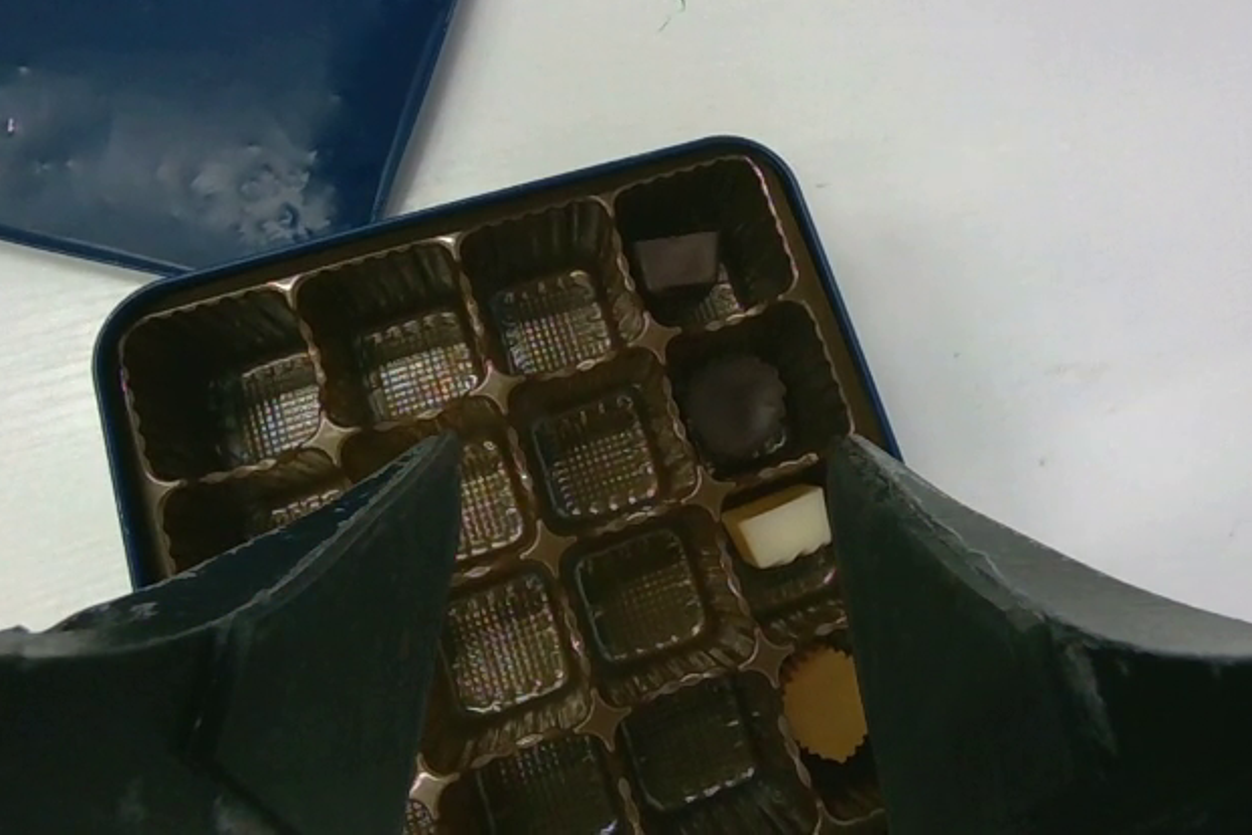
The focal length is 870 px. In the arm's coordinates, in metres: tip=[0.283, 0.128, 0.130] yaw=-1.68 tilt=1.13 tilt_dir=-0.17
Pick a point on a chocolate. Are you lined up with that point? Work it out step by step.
Chocolate: at (734, 390)
Spot straight below the gripper: (596, 499)
Error right in the image ≈ 0.039 m
Error up in the image ≈ 0.030 m
Image right, in the arm's axes = (cos(yaw), sin(yaw)) = (cos(-1.68), sin(-1.68)) = (-0.109, -0.994)
Image up, in the arm's axes = (-sin(yaw), cos(yaw)) = (0.994, -0.109)
Move = error right · image right + error up · image up = 0.039 · (-0.109, -0.994) + 0.030 · (0.994, -0.109) = (0.026, -0.042) m
Goal = tip + move = (0.283, 0.128) + (0.026, -0.042) = (0.309, 0.086) m
Length of the move = √(0.026² + (-0.042)²) = 0.049 m
Lined up (within 0.02 m)? 0.049 ≥ 0.02, so no
